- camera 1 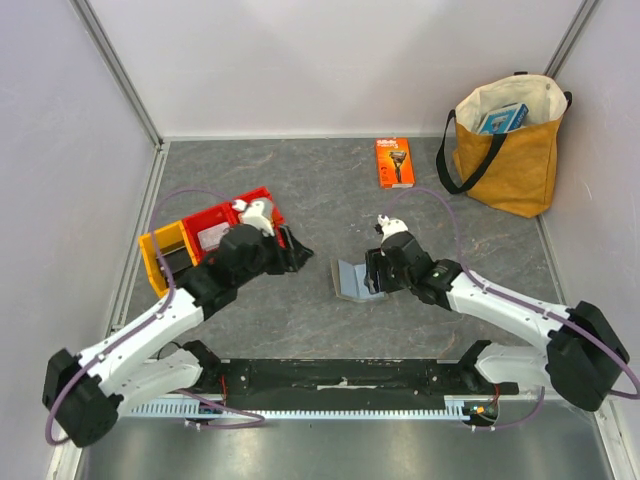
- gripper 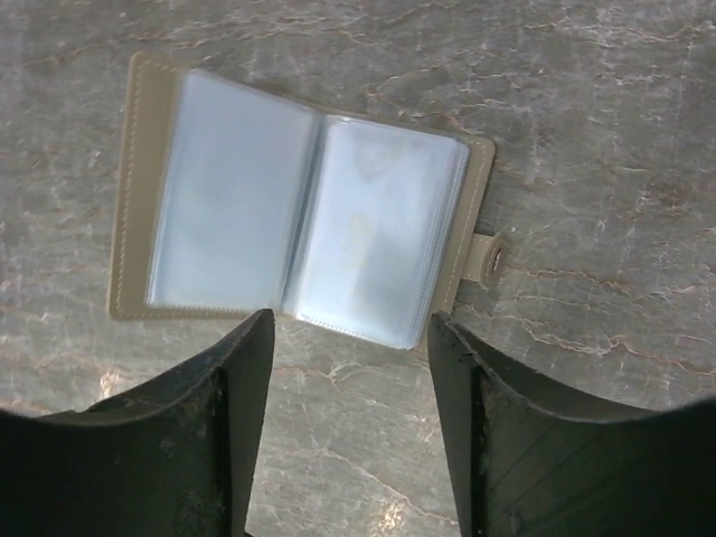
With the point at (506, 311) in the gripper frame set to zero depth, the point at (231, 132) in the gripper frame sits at -0.031 m.
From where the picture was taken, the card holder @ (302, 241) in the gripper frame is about 0.203 m away.
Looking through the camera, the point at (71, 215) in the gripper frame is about 0.243 m away.
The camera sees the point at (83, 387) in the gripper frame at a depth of 0.262 m.
